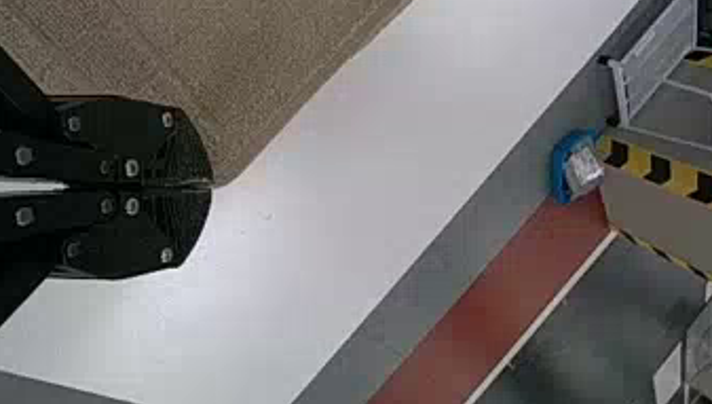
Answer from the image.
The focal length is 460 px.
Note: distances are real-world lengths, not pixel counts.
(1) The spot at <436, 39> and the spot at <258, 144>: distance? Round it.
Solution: about 15 centimeters
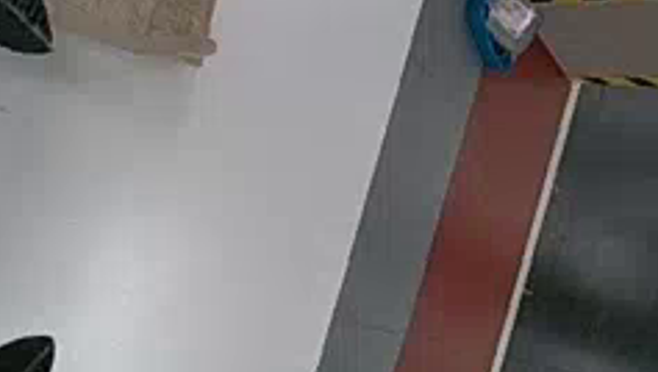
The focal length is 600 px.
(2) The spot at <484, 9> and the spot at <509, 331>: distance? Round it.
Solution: about 153 centimeters
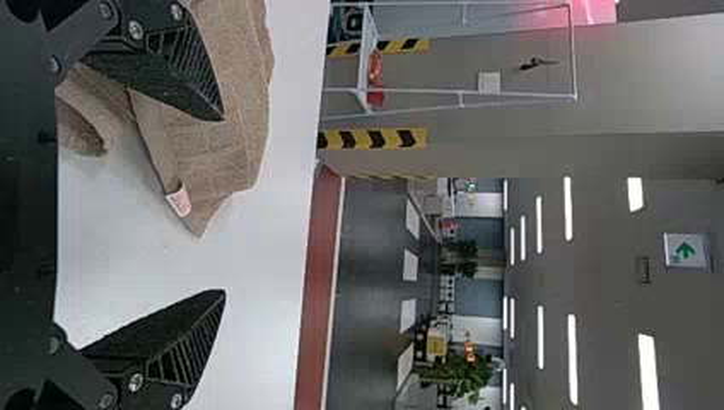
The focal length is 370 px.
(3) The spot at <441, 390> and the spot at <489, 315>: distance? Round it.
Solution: about 509 centimeters
